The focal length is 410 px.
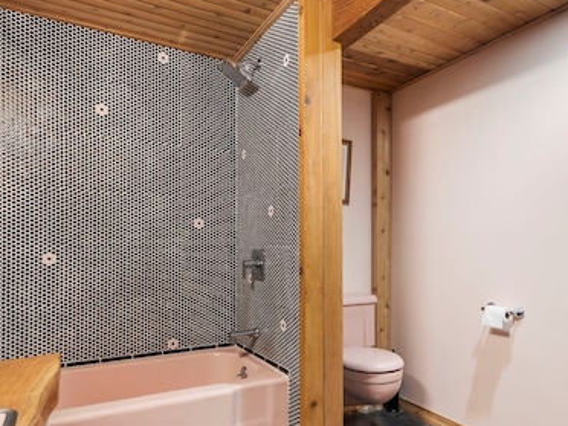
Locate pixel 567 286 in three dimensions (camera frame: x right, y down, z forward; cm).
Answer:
(138, 36, 187)

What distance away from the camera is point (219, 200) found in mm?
2603

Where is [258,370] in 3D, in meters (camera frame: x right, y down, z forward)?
(-0.13, 0.83, 2.13)

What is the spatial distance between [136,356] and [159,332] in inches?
6.8

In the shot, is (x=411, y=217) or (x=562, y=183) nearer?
(x=562, y=183)

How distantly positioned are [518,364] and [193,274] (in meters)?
1.90

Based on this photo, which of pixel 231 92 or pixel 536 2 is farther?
pixel 231 92

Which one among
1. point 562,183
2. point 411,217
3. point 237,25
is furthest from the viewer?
point 411,217

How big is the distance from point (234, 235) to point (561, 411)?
2.01 meters

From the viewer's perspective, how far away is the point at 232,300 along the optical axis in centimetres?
260

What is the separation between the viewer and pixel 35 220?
86.3 inches

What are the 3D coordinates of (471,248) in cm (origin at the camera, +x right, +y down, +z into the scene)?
(114, 22, 240)

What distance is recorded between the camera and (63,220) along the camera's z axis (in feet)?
7.37

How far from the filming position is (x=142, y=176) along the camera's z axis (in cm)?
242

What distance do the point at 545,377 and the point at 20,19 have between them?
318 centimetres

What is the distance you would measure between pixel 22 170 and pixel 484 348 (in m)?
2.65

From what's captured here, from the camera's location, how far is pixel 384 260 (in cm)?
303

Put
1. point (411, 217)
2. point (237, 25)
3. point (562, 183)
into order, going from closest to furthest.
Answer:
1. point (562, 183)
2. point (237, 25)
3. point (411, 217)

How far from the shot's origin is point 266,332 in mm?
2184

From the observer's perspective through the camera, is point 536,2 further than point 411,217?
No

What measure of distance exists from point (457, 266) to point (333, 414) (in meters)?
1.25

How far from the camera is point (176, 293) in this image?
8.04ft

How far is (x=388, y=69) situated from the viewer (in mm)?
2832
